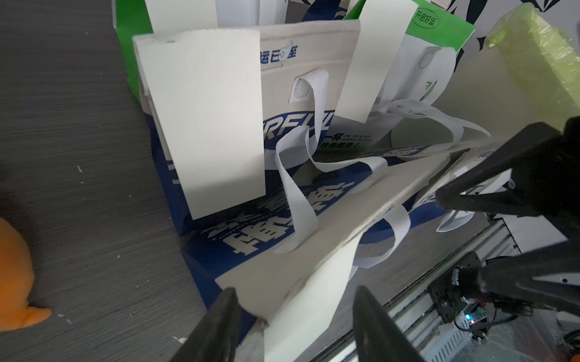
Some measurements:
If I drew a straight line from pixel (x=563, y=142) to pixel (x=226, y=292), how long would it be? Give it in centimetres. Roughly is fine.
About 22 cm, straight-line.
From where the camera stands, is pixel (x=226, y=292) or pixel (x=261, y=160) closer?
Pixel (x=226, y=292) sits closer.
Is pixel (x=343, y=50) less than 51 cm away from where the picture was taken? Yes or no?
Yes
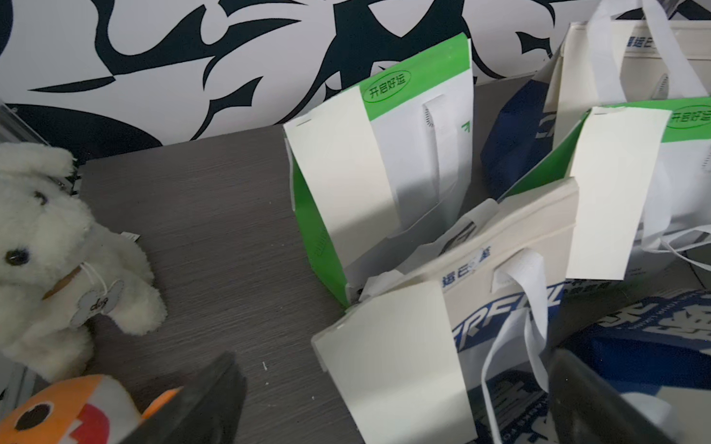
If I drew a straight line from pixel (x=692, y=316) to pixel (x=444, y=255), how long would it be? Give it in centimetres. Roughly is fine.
About 27 cm, straight-line.
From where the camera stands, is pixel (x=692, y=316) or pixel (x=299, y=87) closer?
Pixel (x=692, y=316) sits closer.
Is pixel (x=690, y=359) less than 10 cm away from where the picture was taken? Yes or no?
No
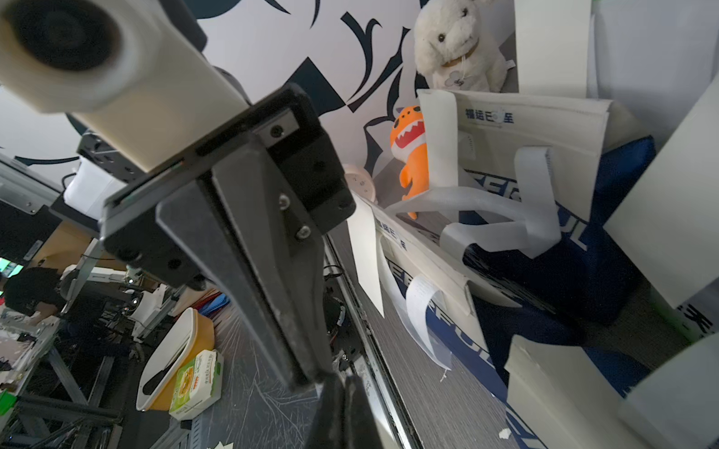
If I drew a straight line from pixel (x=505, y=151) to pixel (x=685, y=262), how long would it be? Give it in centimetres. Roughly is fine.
About 15 cm, straight-line.
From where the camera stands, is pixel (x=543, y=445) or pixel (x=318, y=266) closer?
Pixel (x=318, y=266) sits closer.
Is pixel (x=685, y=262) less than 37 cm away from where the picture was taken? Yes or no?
Yes
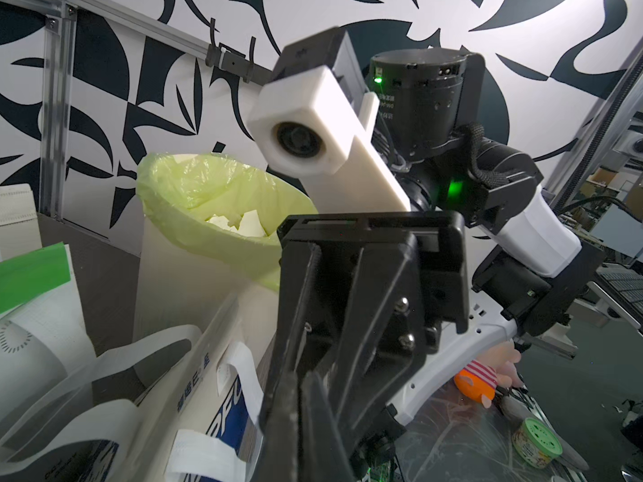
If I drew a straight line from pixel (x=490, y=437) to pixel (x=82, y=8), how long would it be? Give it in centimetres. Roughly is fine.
About 117 cm, straight-line.
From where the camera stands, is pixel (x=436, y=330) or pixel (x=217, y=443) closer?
Pixel (x=436, y=330) sits closer.
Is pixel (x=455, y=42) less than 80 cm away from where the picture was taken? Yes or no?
Yes
